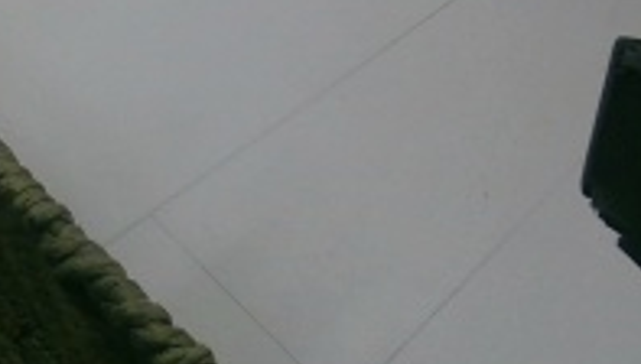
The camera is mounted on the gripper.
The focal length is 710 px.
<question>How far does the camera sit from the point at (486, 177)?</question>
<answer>around 28.0cm</answer>
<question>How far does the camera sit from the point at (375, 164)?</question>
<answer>around 27.6cm</answer>
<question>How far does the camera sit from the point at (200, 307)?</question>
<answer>around 23.1cm</answer>
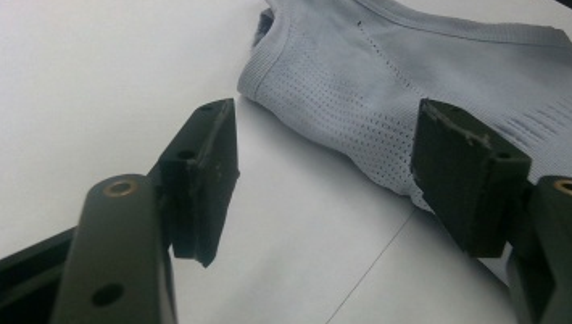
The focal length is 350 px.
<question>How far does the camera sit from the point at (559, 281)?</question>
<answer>around 6.1cm</answer>
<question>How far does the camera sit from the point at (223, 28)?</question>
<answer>around 26.4cm</answer>
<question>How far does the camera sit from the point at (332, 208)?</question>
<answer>around 19.5cm</answer>
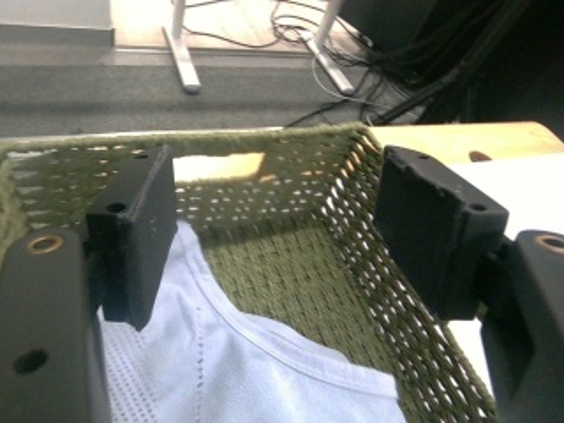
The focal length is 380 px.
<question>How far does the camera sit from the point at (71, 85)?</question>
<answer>around 130.1cm</answer>
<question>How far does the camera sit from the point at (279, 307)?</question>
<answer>around 31.3cm</answer>
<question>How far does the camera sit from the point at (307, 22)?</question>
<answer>around 220.1cm</answer>
